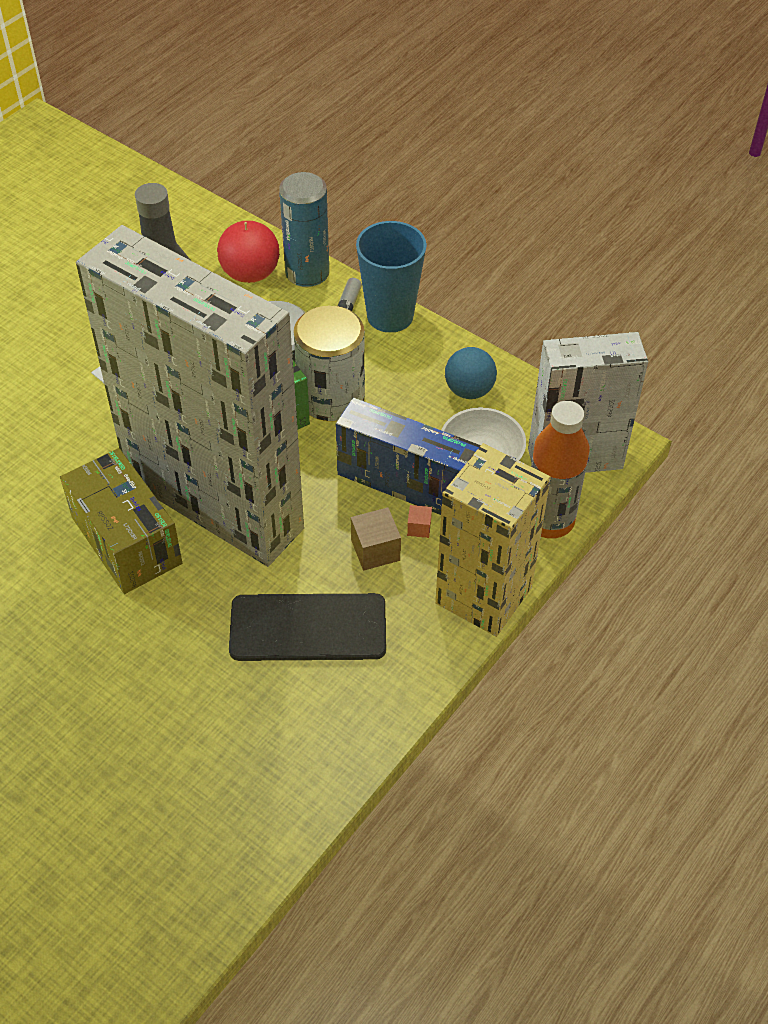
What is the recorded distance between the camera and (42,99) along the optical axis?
1822 millimetres

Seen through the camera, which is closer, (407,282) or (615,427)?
(615,427)

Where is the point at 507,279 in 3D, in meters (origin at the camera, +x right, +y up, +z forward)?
(0.266, 0.500, 2.890)

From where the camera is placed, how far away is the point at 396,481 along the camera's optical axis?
1383mm

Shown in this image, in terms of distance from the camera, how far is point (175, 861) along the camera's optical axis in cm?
116.4

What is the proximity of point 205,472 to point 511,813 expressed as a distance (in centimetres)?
106.9

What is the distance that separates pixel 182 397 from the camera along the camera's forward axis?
1.219 meters

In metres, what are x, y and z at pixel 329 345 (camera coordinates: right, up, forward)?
(-0.056, 0.172, 1.386)

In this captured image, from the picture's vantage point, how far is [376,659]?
1.286m

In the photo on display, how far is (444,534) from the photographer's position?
1.229 m

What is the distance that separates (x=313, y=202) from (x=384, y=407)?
242mm

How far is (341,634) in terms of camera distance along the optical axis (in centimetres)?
129.5

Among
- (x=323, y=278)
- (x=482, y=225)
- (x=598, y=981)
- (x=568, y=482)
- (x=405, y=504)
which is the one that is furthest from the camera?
(x=482, y=225)

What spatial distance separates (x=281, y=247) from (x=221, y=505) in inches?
17.68

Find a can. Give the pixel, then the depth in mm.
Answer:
(331, 359), 1386 mm

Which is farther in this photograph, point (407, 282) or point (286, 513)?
point (407, 282)

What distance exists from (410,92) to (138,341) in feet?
7.480

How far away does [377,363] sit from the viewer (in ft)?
4.992
